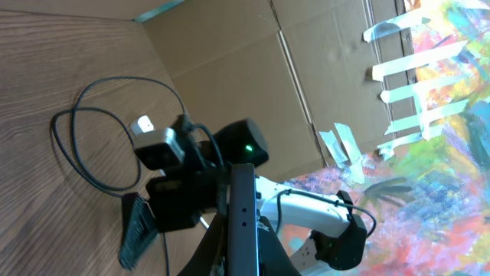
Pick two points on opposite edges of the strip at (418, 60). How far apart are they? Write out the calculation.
Physical size ≈ 32.3 cm
Endpoints: (372, 75), (462, 48)
Apparent size = sqrt((462 - 372)^2 + (75 - 48)^2) = 94 px
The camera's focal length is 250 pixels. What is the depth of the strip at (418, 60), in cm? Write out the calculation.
Depth = focal length * physical size / apparent size = 250 * 32.3 / 94 = 85.9 cm
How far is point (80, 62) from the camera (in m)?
0.51
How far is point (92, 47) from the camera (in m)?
0.57
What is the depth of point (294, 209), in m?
0.41
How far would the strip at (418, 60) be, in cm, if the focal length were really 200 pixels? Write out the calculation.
Depth = focal length * physical size / apparent size = 200 * 32.3 / 94 = 68.7 cm
